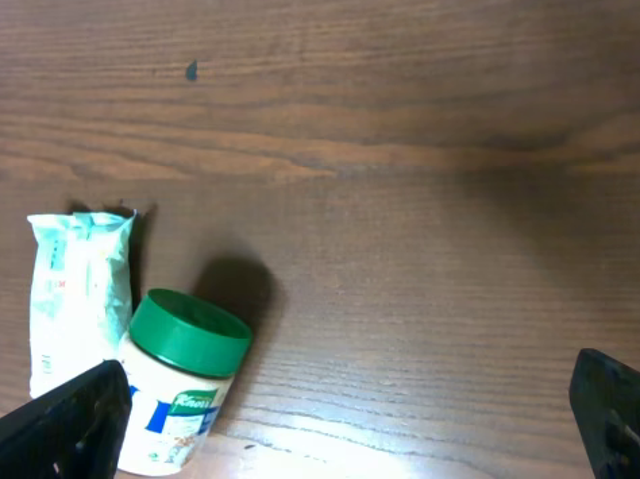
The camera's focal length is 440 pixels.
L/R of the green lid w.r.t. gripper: left
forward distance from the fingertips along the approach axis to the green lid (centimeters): 11.2
